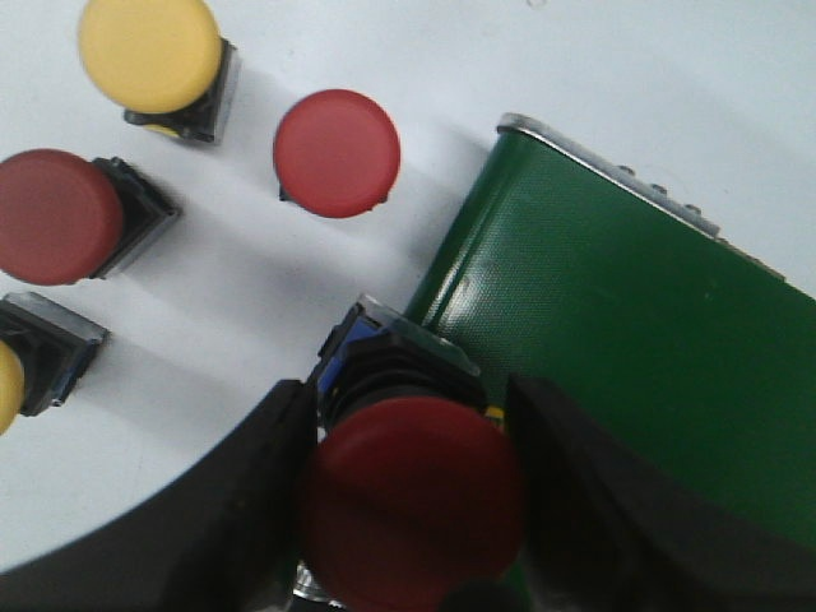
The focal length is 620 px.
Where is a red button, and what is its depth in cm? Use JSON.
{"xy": [60, 209], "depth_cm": 17.6}
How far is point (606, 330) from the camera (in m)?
0.210
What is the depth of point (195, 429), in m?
0.261
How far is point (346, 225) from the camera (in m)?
0.263
